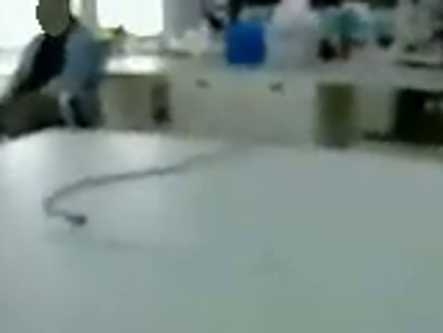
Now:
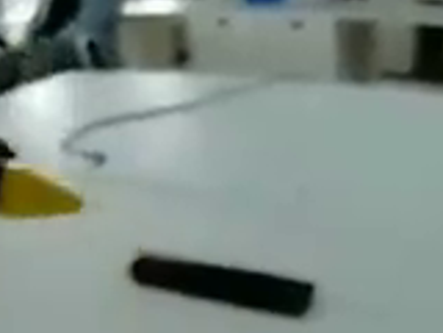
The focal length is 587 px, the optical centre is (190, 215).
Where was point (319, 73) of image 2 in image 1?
[298, 137]
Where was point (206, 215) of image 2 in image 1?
[183, 279]
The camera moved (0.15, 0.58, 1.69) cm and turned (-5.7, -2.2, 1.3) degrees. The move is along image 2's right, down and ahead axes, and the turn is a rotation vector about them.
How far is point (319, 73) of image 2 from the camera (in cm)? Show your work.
Match in image 1: (298, 137)
Lens distortion: too large to triangulate
Estimated depth: about 277.5 cm
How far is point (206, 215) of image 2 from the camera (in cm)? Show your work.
Match in image 1: (183, 279)
Lens distortion: small
Corrected for the turn = (183, 279) rotated by (5.7, 2.2, -1.3) degrees = (206, 220)
Disparity in y = 220 - 215 = 5 px, too small to triangulate
Estimated depth: about 58.4 cm
